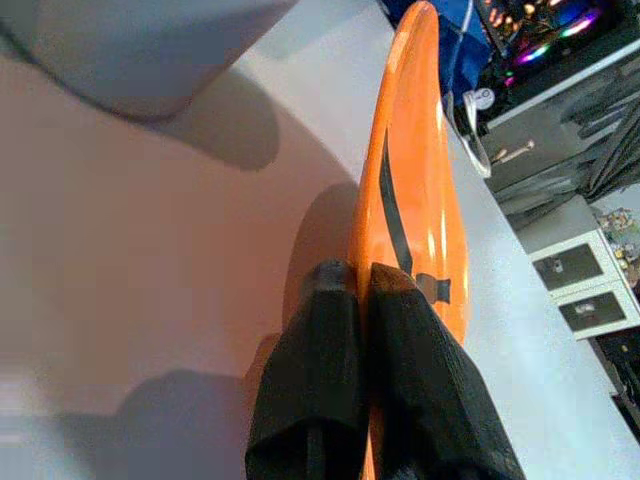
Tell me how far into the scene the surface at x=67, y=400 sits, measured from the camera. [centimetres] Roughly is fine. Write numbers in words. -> Nine centimetres.
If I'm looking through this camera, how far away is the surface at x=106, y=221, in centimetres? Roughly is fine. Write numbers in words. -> Twelve centimetres.
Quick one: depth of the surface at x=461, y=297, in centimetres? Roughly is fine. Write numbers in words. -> Twenty-nine centimetres.
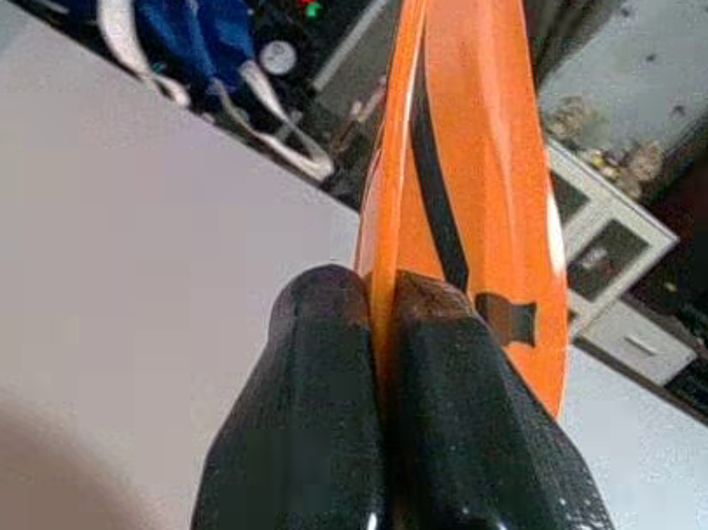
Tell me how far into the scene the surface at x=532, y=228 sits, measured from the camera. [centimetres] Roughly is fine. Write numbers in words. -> Twenty-three centimetres.
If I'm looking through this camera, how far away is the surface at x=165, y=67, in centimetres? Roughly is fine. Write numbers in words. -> Eighty centimetres.
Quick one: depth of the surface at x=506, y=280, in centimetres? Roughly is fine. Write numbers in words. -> Twenty-two centimetres.
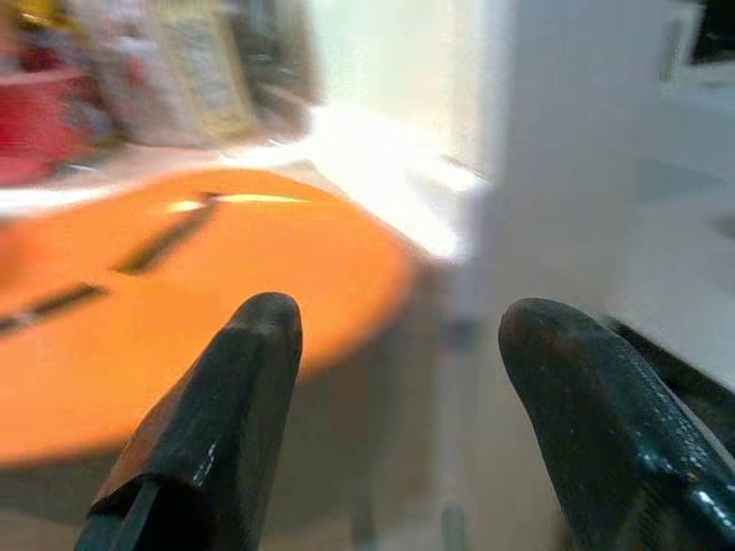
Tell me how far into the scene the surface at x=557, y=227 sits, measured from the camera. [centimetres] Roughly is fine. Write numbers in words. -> Twenty-three centimetres.
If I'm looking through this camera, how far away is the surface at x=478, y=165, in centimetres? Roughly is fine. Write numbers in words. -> Twenty-two centimetres.
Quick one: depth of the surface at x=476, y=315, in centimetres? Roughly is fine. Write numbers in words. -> Twenty-five centimetres.
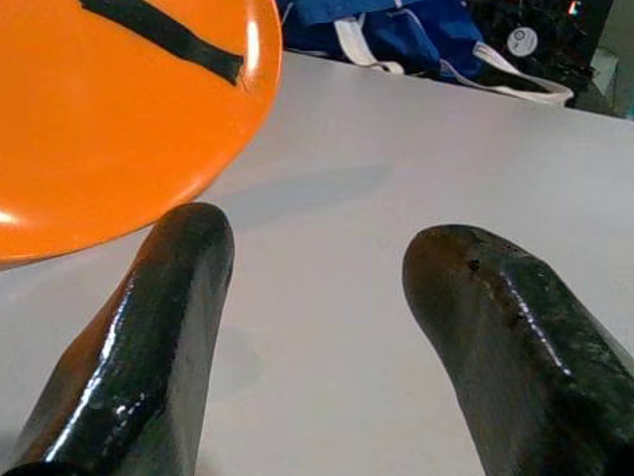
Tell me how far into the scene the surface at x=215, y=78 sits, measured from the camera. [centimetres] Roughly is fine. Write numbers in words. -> Twenty-nine centimetres.
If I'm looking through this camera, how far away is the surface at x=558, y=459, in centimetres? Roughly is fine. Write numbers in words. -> Six centimetres.
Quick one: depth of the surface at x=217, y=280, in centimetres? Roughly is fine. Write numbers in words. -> Nine centimetres.
